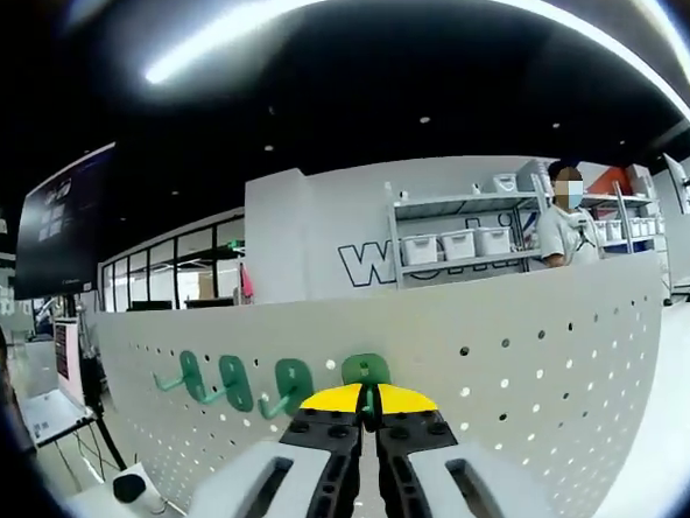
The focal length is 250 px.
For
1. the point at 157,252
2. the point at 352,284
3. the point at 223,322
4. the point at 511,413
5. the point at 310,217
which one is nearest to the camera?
the point at 511,413

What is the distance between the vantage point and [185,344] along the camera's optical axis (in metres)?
0.165

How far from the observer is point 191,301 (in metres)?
3.362

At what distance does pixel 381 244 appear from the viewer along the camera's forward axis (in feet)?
8.669

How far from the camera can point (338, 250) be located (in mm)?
2713

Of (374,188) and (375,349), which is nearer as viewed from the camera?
(375,349)

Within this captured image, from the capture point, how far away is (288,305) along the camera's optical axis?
0.145m

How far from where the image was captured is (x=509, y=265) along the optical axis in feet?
7.756

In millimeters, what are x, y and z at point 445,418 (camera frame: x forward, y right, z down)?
(116, 59, 95)

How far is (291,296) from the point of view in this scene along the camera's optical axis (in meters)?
2.622

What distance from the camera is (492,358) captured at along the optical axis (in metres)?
0.114

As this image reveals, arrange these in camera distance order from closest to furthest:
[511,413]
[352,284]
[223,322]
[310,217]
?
1. [511,413]
2. [223,322]
3. [352,284]
4. [310,217]

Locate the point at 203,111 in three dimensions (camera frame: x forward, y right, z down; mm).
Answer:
(1744, -1368, -1398)

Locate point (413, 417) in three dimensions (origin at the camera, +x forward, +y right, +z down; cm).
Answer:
(7.1, 2.3, 5.5)

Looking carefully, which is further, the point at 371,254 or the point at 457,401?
the point at 371,254

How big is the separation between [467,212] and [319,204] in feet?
5.505

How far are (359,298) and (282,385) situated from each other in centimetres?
7.8

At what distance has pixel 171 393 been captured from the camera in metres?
0.169

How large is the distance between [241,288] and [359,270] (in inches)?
51.74

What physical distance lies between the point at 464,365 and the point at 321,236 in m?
2.689

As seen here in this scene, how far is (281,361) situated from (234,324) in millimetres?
42

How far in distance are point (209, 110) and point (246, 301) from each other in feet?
6.673

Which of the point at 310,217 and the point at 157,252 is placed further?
the point at 157,252
